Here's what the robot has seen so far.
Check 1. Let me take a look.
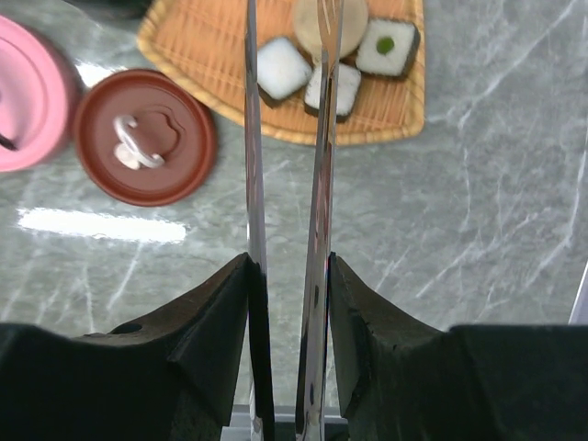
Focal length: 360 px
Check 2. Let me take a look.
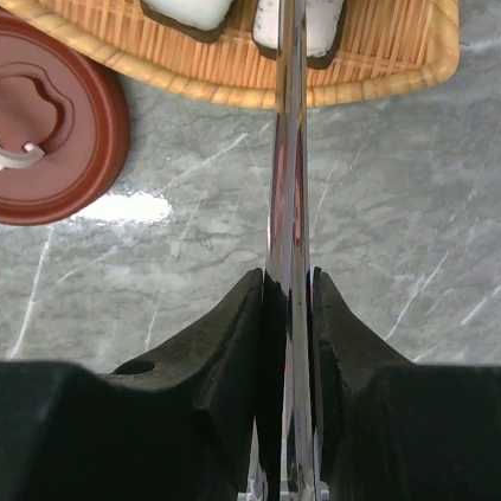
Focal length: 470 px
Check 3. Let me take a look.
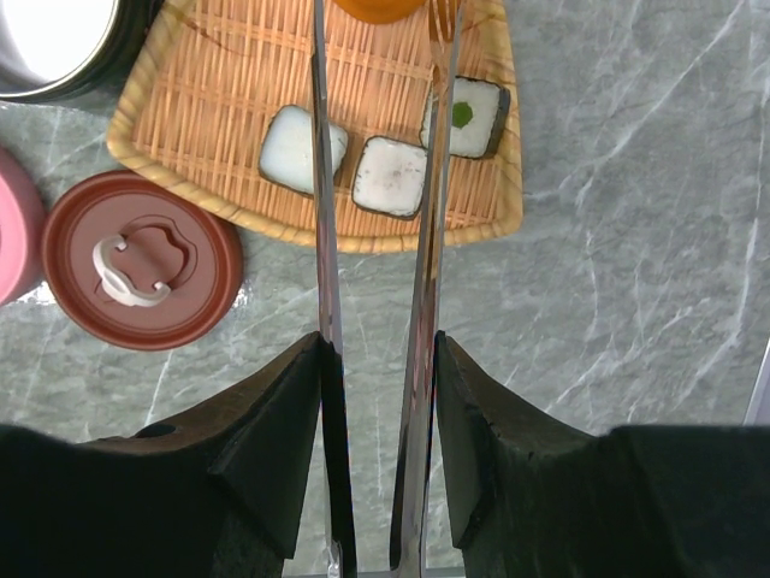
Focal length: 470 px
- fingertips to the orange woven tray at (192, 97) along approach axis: 16.3 centimeters
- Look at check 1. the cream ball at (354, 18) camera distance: 27.1 centimeters
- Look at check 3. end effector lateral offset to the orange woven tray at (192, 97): left 10.7 centimeters
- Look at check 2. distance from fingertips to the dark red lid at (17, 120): 18.6 centimeters
